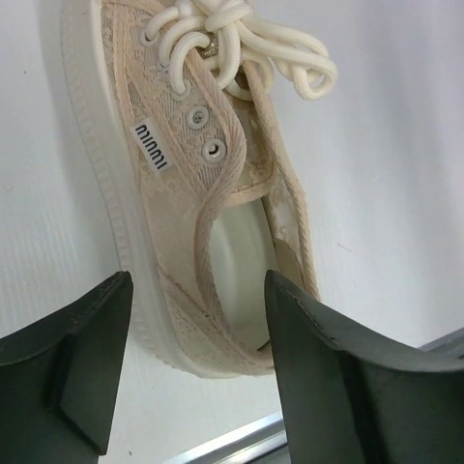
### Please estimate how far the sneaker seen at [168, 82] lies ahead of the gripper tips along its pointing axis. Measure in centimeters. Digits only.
6.0

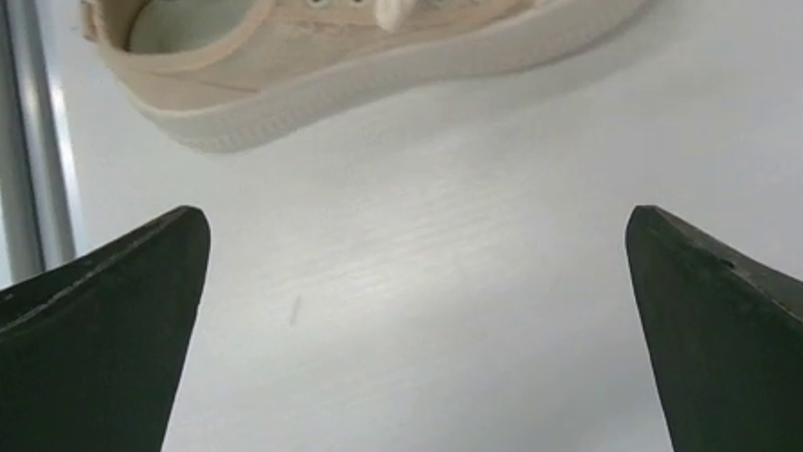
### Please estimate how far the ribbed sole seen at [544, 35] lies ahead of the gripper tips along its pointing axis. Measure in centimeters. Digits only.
14.0

